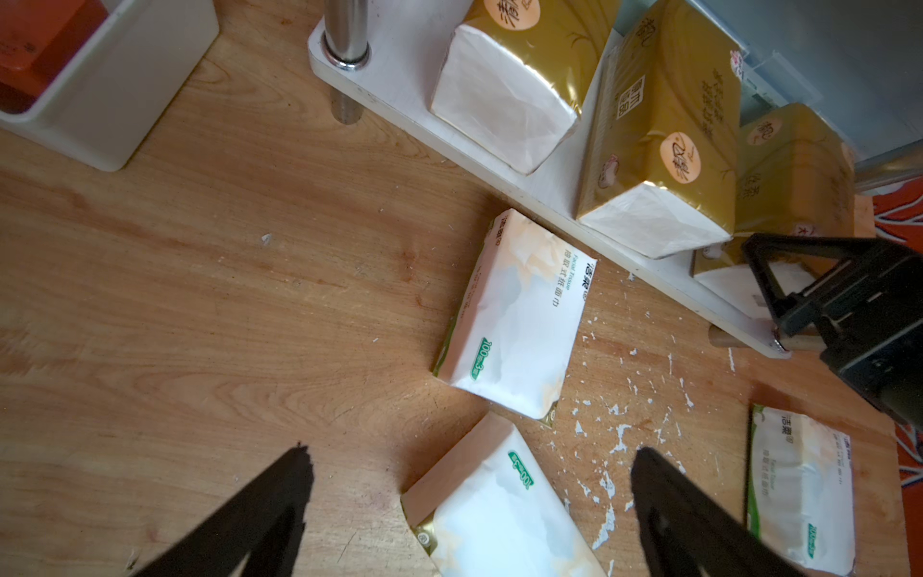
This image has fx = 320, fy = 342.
Operator: If the white box at x=94, y=115 were slid straight up to the top edge of the photo, would it still be in the right half?
Options: no | yes
Robot: no
Operator: For a person standing where the camera is and facing the same way, which hand, left or right, is nearer to the white box at x=94, y=115?
Options: right | left
Robot: left
